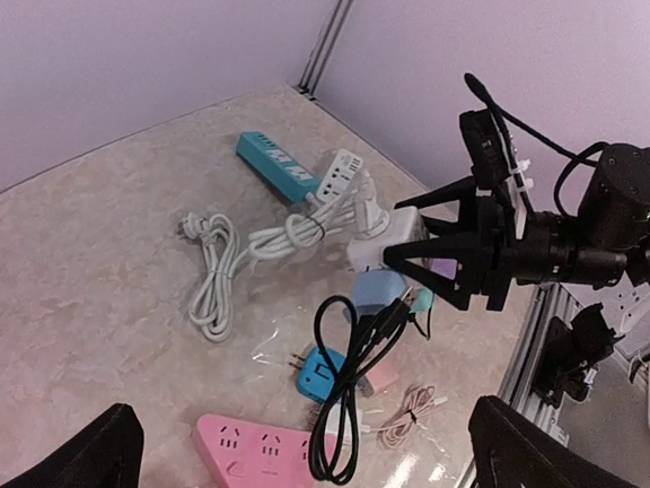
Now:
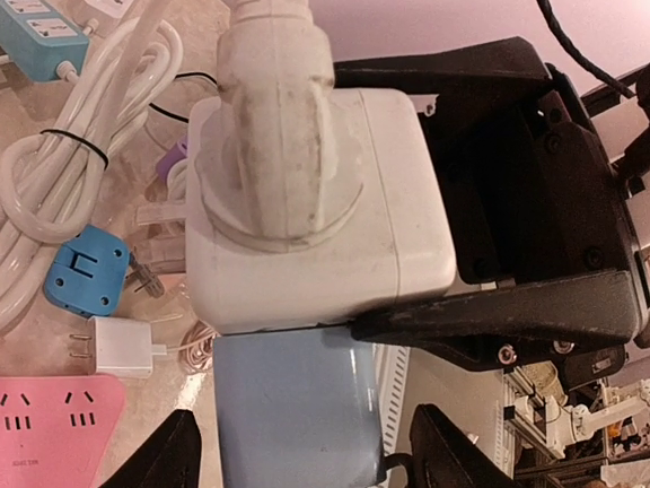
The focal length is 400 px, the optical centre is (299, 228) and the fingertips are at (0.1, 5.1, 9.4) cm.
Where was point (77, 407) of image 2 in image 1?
[308, 449]
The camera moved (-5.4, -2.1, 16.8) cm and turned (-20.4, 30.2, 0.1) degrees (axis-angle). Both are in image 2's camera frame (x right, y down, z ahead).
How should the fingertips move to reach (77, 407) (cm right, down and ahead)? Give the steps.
Same point in image 1: (308, 449)
Lens distortion: large, but it has little effect on this depth
Corrected for the turn = (308, 449) rotated by (20.4, -30.2, -0.1) degrees = (90, 302)
Disparity in y = 302 - 407 = -105 px
Pixels from centre = 302 - 228 = 74 px
Depth = (focal length * move down - pixels from centre * move ahead) / disparity = (400 * (-2.1) - 74 * 16.8) / (-105) = (-840 - 1243.2) / (-105) = -2083.2 / (-105) = 19.8 cm
Right of the camera ≈ -13.3 cm
Down from the camera ≈ 10.7 cm
From the fingertips = (right, down, depth) - fingertips = (-13.3, 10.7, 19.8) - (0.1, 5.1, 9.4) = (-13.4, 5.6, 10.4) cm
Would the fingertips close on that exact spot? no
